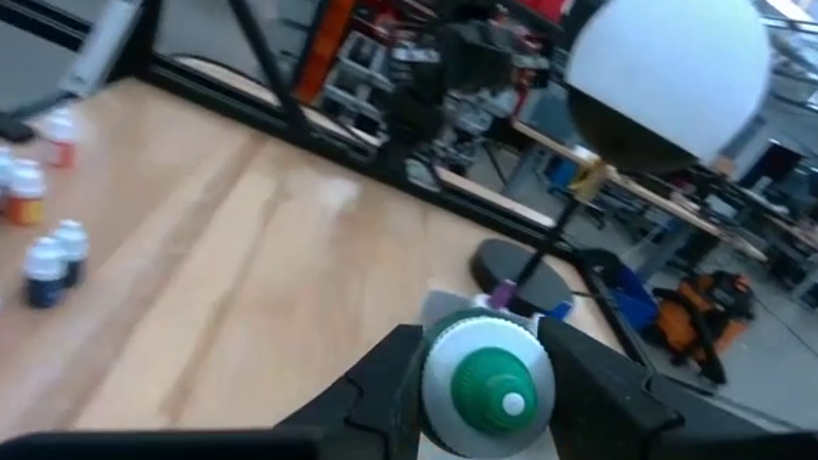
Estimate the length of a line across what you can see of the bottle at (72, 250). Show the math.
Physical size ≈ 4.4 cm
Edges: (66, 219), (79, 282)
Apparent size = √((79 - 66)² + (282 - 219)²) = 64 px
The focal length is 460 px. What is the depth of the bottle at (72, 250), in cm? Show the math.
Distance = focal length · physical size / apparent size = 460 · 4.4 / 64 = 31.6 cm
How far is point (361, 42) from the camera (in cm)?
224.5
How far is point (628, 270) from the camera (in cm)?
307.8
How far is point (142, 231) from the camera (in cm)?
38.4
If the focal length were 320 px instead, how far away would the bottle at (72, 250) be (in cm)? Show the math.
Distance = focal length · physical size / apparent size = 320 · 4.4 / 64 = 22.0 cm
